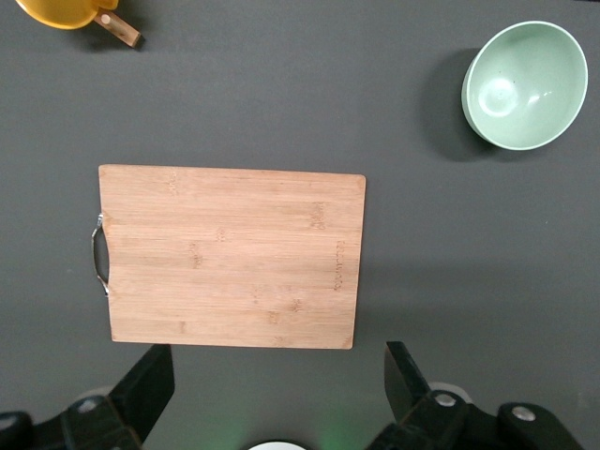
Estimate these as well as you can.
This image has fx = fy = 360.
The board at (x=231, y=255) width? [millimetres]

327 mm.

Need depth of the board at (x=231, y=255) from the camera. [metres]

0.472 m.

